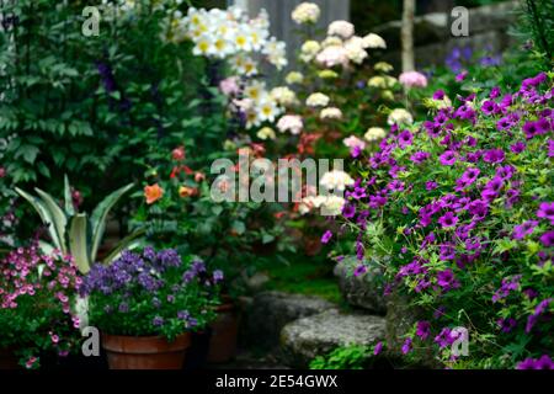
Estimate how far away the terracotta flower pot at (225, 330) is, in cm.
477.0
